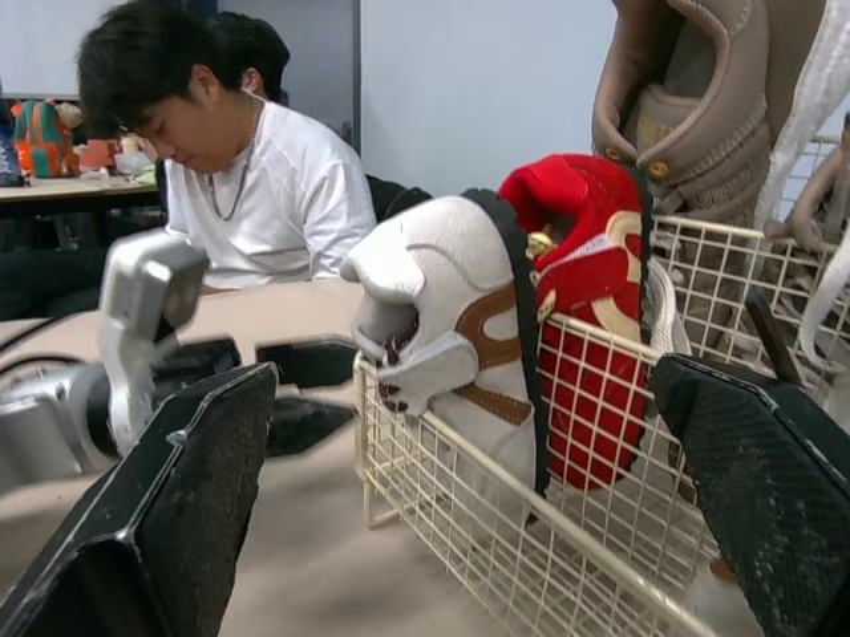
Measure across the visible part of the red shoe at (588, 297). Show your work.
Real size ≈ 14.7 cm
Opposite edges: (563, 156), (621, 471)
Size in the image = √((621 - 563)² + (471 - 156)²) = 320 px
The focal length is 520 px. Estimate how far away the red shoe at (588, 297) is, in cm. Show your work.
Distance from the camera = focal length · real size / size in the image = 520 · 14.7 / 320 = 23.9 cm
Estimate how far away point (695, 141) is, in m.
0.225
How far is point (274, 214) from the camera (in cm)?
92.8
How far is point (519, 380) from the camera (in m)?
0.222
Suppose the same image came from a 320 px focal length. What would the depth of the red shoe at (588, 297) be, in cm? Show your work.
Distance from the camera = focal length · real size / size in the image = 320 · 14.7 / 320 = 14.7 cm
